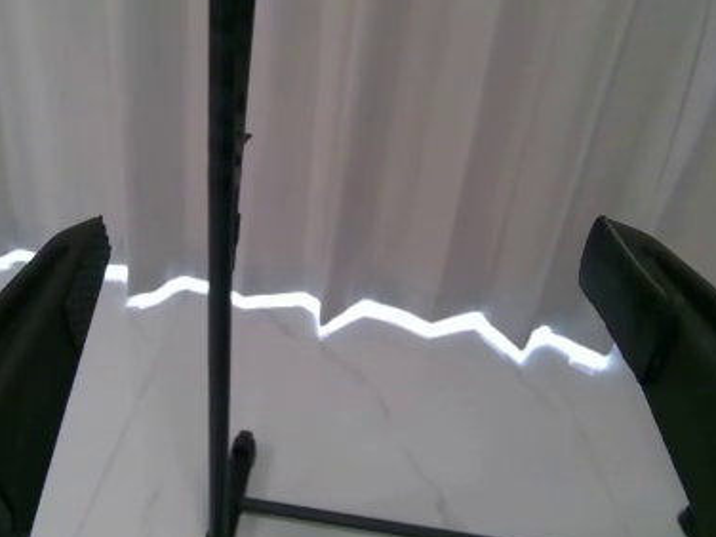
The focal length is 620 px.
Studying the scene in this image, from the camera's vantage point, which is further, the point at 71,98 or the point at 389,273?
the point at 389,273

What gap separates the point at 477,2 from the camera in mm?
1084

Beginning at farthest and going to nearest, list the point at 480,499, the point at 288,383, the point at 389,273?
the point at 389,273
the point at 288,383
the point at 480,499

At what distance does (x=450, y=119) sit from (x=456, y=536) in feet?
2.373

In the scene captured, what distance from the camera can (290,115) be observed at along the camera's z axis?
3.920 feet

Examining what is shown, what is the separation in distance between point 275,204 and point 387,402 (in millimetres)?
462

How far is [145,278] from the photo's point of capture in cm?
131.8

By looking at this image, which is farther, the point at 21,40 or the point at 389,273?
the point at 389,273

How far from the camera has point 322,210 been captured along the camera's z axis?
128.2 centimetres

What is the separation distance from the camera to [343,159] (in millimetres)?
1215

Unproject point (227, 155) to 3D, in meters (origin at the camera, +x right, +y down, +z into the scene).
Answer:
(-0.103, -0.087, 0.474)

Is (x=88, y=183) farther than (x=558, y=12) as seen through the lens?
Yes

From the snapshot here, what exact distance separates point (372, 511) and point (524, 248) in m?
0.625

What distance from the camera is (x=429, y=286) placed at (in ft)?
4.526

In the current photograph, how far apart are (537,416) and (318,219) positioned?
22.50 inches

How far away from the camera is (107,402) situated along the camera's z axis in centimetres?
107.3

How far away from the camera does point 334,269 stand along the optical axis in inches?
52.34

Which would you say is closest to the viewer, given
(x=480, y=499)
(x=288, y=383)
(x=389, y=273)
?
(x=480, y=499)

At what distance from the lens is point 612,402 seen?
128.2 cm

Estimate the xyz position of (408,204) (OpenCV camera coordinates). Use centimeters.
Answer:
(9.8, -13.0, 130.2)

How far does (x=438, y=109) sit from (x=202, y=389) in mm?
685

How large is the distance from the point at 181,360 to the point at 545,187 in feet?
2.580

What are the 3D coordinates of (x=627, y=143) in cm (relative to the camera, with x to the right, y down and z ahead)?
(50.1, -23.5, 122.2)
